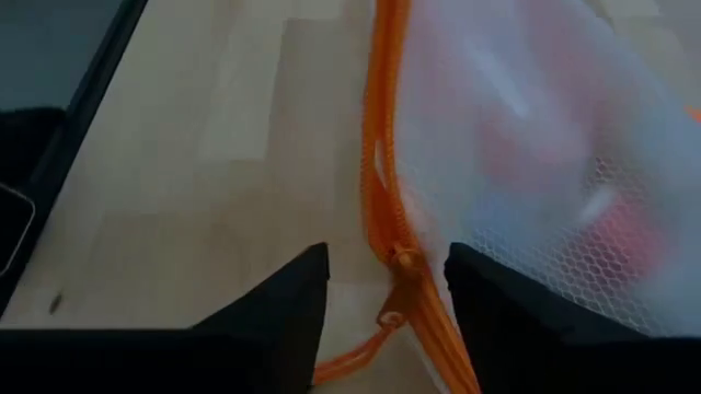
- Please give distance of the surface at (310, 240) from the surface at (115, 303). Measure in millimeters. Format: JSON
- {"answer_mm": 102}
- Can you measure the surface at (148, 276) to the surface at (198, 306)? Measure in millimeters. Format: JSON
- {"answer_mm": 33}
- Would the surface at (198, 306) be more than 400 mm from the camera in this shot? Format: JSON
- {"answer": false}
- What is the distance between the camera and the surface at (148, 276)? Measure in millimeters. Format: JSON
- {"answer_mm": 182}
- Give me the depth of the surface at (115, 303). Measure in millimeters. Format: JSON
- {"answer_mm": 176}
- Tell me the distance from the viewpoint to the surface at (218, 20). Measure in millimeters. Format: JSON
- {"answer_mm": 284}
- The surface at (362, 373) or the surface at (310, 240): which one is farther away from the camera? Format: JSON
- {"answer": "surface at (310, 240)"}
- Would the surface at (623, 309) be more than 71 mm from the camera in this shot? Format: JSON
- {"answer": true}
